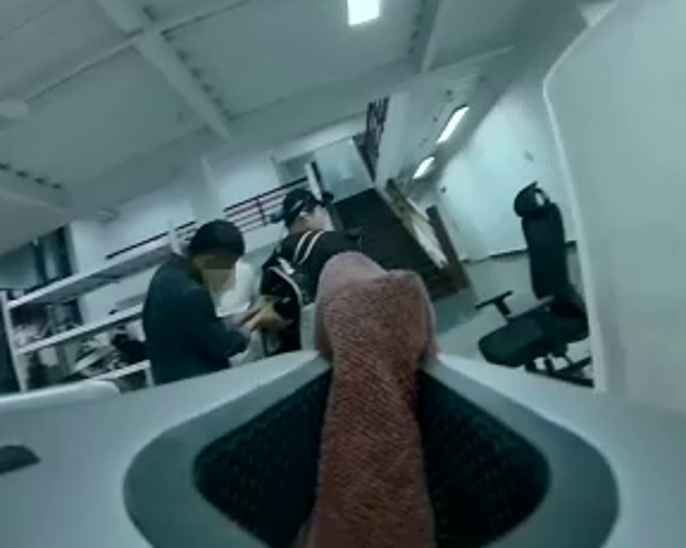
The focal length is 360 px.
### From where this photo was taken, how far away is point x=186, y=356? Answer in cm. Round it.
132cm from the camera.

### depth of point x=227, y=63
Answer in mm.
Approximately 2392mm.

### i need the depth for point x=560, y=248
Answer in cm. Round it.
About 160cm.

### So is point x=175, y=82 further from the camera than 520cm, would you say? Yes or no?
no

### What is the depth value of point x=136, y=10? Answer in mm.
Approximately 1512mm.

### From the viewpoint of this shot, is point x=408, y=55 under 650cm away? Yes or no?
yes

